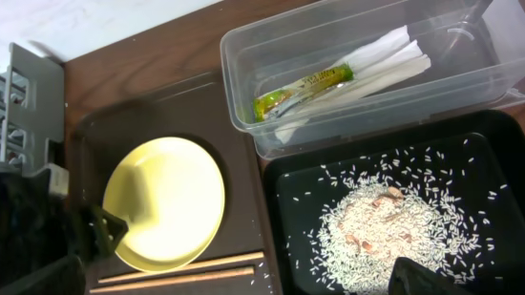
> Does the black tray near <504, 165> sit on the left-hand side of the gripper in this picture?
No.
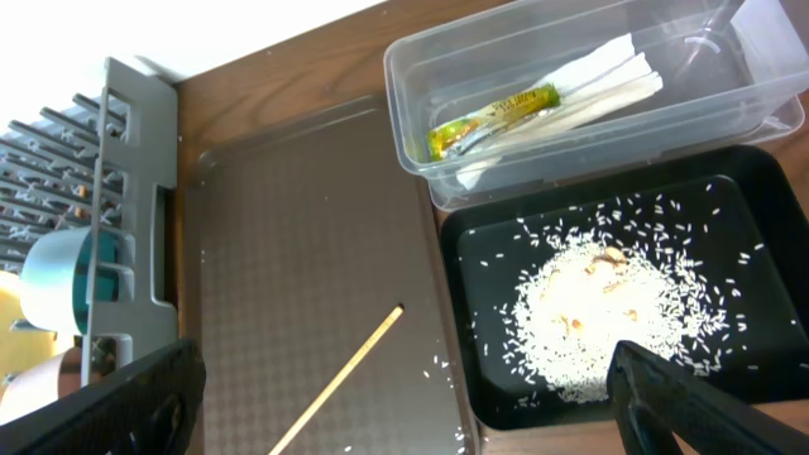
> Does the black tray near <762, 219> sit on the left-hand side of the gripper in this picture?
No.
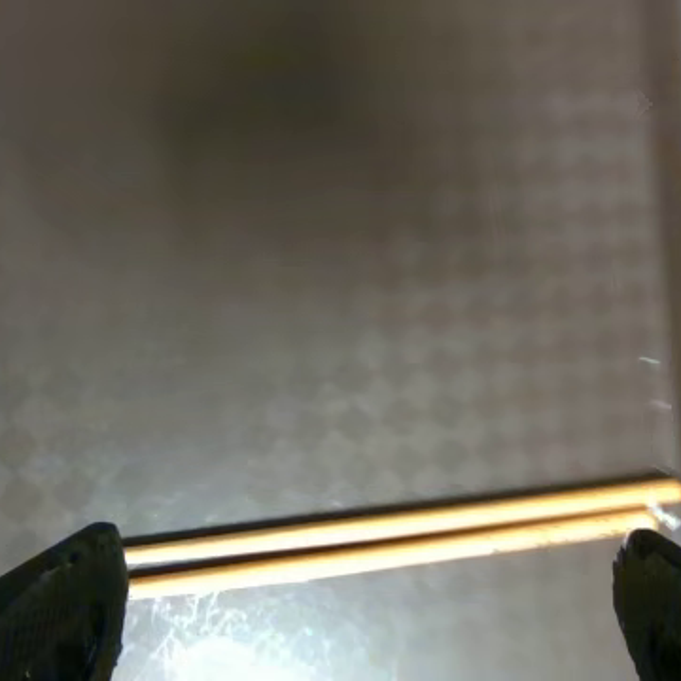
> Does the thin wooden chopstick near <555, 504> sit on the left-hand side of the gripper in this picture?
No.
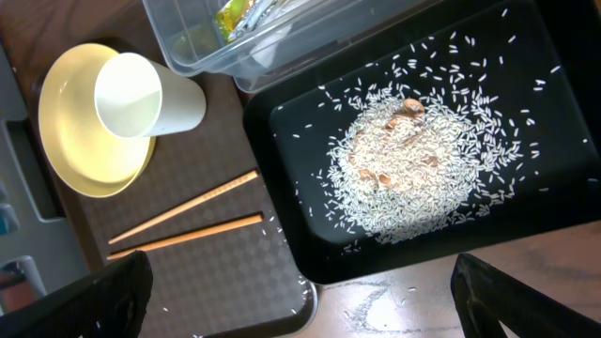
> Does the black tray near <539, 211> sit on the left-hand side of the gripper in this picture?
No.
